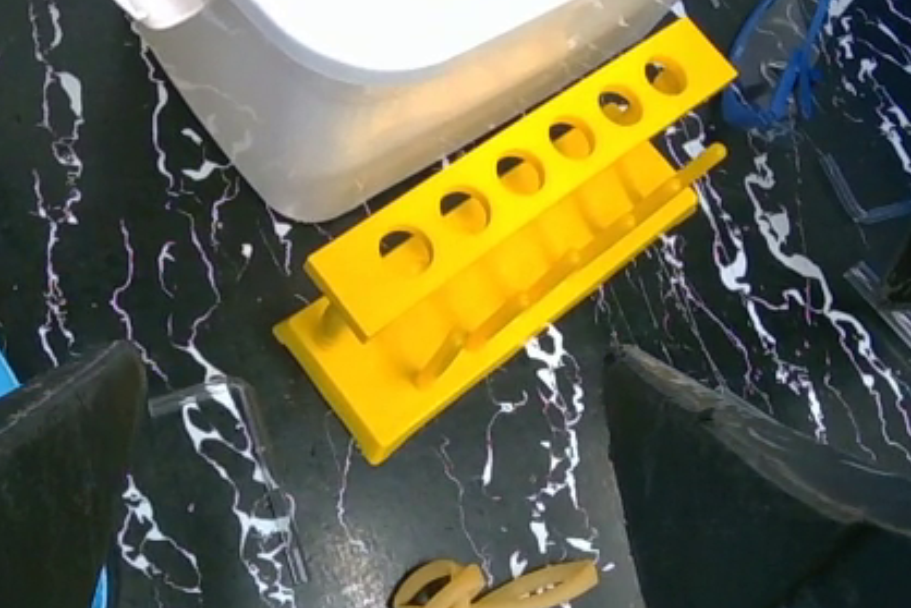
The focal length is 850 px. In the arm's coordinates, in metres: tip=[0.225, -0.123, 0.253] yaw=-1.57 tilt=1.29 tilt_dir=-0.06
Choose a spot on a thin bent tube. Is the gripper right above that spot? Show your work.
Thin bent tube: pixel (262, 445)
Spot straight below the gripper: (255, 518)
Gap right in the picture ≈ 0.001 m
Gap up in the picture ≈ 0.032 m
Picture right, in the arm's axes = (cos(yaw), sin(yaw)) = (cos(-1.57), sin(-1.57)) = (0.001, -1.000)
Picture up, in the arm's axes = (-sin(yaw), cos(yaw)) = (1.000, 0.001)
Move = gap right × picture right + gap up × picture up = 0.001 × (0.001, -1.000) + 0.032 × (1.000, 0.001) = (0.032, -0.001) m
New position = tip + move = (0.225, -0.123) + (0.032, -0.001) = (0.257, -0.124) m
Distance to move = √(0.032² + (-0.001)²) = 0.032 m
Lined up (within 0.02 m)? 0.032 ≥ 0.02, so no
